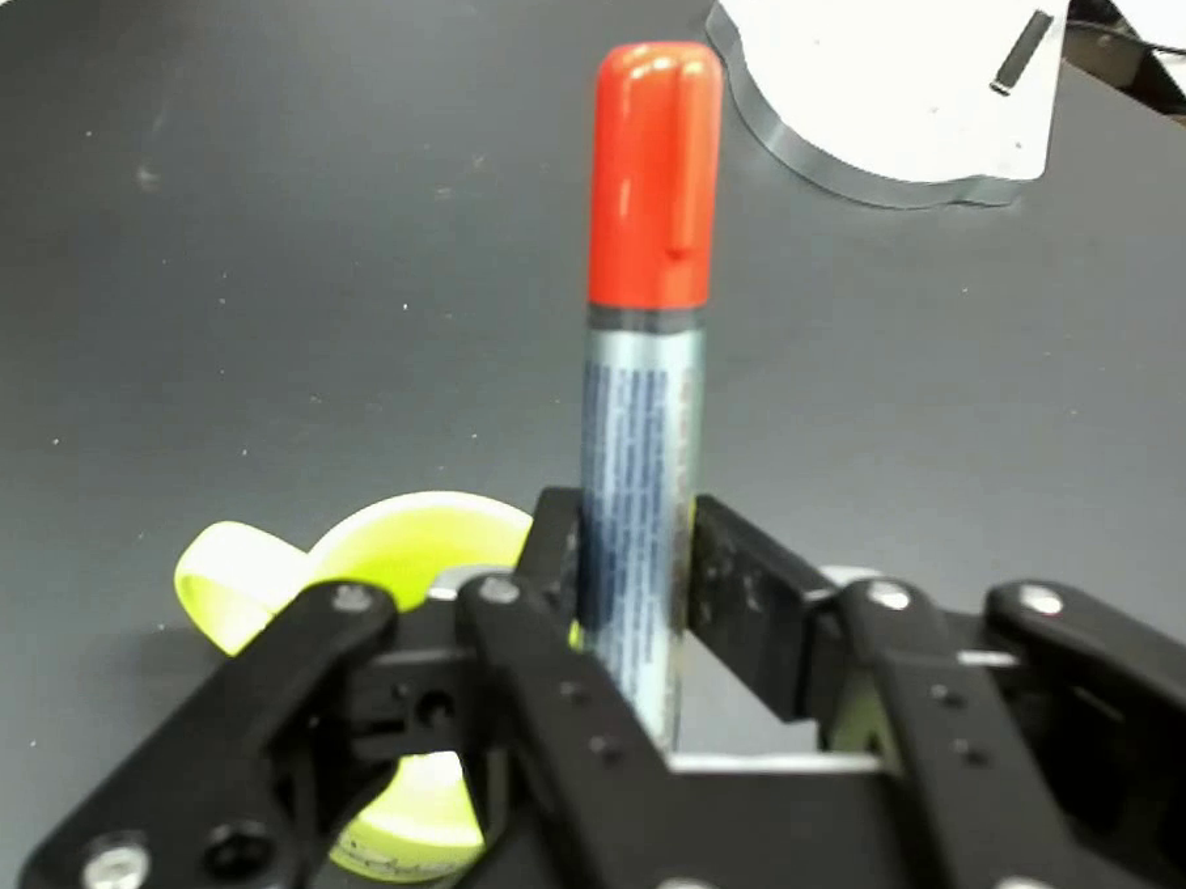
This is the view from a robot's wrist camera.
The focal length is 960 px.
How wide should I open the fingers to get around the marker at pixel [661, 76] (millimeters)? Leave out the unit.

18

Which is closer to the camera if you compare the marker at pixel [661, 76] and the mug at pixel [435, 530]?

marker

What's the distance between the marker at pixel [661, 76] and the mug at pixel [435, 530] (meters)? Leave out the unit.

0.144

